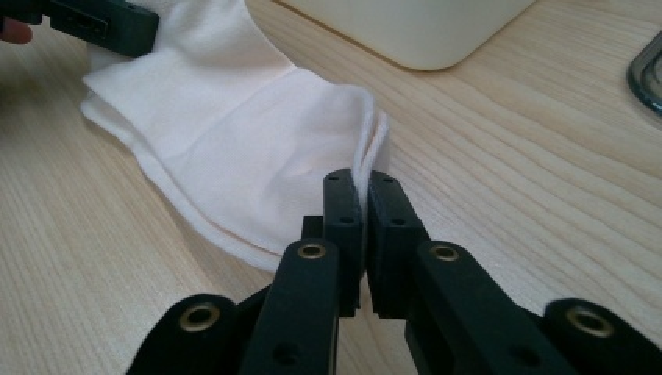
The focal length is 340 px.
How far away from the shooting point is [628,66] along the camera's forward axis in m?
0.164

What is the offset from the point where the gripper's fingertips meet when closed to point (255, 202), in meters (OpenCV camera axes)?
(-0.035, -0.001, 0.006)

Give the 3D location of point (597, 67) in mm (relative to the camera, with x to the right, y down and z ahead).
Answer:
(132, -59, 166)

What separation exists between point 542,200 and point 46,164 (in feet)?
0.731

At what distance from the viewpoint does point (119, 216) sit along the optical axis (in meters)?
0.144

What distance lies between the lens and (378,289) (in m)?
0.078

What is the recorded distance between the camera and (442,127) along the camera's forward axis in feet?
0.506

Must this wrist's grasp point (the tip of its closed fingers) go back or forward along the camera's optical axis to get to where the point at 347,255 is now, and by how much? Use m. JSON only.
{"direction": "back", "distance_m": 0.036}

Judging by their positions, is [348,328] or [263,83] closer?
[348,328]

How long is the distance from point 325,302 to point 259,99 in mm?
125

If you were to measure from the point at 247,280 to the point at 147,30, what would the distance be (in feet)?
0.433

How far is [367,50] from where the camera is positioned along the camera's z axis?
18.8cm

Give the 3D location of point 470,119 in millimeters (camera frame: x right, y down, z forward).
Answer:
(64, -31, 155)

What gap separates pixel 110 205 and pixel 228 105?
69 millimetres

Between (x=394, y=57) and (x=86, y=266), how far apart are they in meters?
0.167

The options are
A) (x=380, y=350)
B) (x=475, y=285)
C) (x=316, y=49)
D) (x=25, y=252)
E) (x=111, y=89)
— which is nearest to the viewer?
(x=475, y=285)

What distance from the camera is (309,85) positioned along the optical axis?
162 mm

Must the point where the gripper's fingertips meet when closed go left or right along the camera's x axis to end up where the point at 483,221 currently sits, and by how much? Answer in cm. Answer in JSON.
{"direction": "right", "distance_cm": 4.9}

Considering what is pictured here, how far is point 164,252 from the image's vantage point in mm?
133

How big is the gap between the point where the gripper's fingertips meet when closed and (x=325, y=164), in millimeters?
22

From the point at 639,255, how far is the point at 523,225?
0.121 feet

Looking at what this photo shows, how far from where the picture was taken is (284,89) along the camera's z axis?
16.2cm

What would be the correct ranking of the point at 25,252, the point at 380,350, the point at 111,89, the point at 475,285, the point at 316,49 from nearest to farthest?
the point at 475,285 < the point at 380,350 < the point at 25,252 < the point at 111,89 < the point at 316,49

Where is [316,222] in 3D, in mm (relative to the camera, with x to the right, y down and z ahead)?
(-4, 9, 88)

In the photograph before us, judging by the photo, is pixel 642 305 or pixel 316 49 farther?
pixel 316 49

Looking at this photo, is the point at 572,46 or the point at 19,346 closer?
the point at 19,346

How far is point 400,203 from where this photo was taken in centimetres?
8.4
